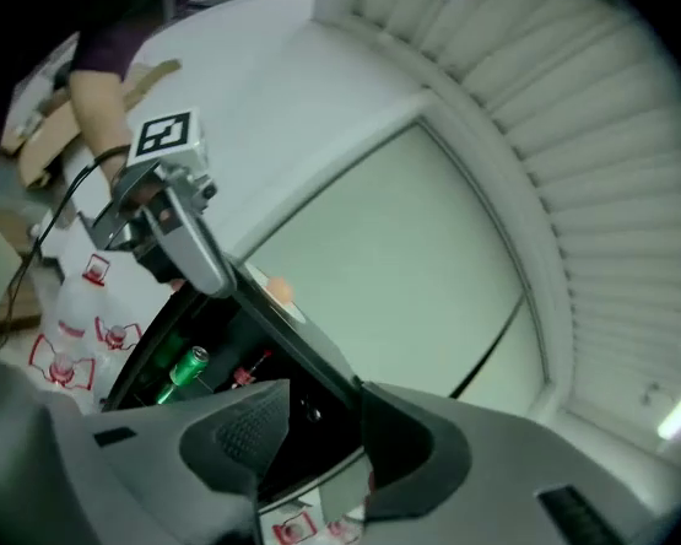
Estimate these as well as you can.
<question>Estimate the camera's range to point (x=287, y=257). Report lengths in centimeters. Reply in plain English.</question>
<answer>From the viewpoint of this photo, point (x=287, y=257) is 91.8 cm away.</answer>
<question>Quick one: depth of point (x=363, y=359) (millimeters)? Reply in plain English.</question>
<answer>Point (x=363, y=359) appears at a camera distance of 1016 mm.</answer>
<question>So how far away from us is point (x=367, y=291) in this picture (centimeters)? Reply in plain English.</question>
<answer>The camera sees point (x=367, y=291) at a depth of 102.5 cm.</answer>
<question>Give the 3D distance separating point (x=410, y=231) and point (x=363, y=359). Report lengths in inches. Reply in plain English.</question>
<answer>Going straight from point (x=410, y=231) to point (x=363, y=359) covers 32.0 in.</answer>
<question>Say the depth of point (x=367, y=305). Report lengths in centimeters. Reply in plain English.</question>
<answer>In this image, the depth of point (x=367, y=305) is roughly 102.4 cm.</answer>
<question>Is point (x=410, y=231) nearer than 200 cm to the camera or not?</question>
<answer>yes</answer>
